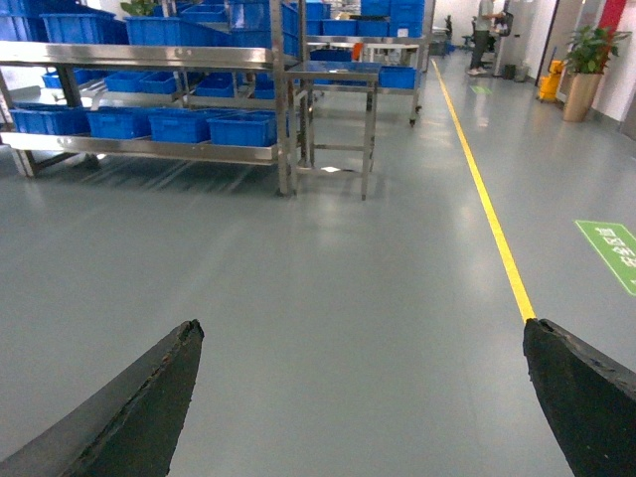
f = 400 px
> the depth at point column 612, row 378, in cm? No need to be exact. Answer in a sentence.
It's roughly 8 cm from the lens.
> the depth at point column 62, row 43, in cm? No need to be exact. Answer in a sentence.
It's roughly 228 cm from the lens.
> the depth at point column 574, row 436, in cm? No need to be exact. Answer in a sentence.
It's roughly 8 cm from the lens.
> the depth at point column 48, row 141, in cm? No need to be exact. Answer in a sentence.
It's roughly 260 cm from the lens.
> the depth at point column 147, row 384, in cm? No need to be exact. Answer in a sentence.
It's roughly 7 cm from the lens.
